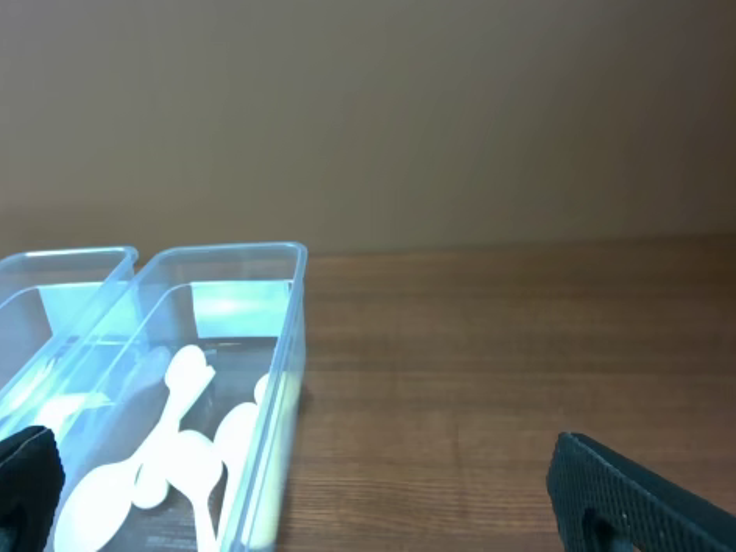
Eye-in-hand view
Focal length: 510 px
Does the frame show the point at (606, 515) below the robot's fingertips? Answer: yes
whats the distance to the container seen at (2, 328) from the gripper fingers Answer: 0.43 metres
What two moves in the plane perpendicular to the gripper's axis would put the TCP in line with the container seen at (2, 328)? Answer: left 0.26 metres, then down 0.16 metres
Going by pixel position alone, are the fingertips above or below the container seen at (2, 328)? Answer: below
